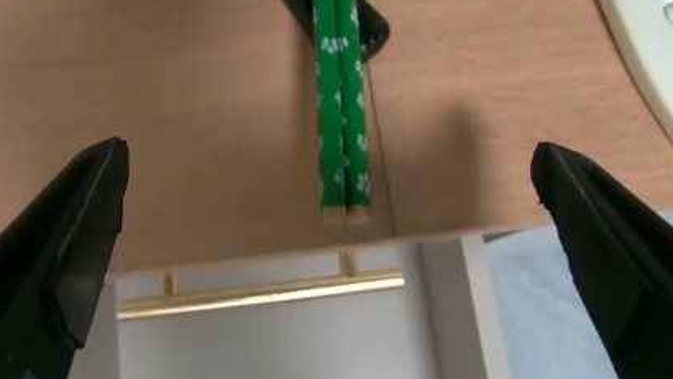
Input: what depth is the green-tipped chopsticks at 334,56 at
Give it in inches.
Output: About 6.2in.
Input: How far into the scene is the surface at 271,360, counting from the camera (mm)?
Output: It's 492mm away.
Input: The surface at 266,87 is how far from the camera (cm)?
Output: Maybe 16.6cm.
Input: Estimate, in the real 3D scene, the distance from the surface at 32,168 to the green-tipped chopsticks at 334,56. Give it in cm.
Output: I'd say 9.6cm.
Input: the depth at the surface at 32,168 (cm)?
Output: Somewhere near 15.3cm.
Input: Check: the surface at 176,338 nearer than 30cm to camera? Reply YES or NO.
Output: NO
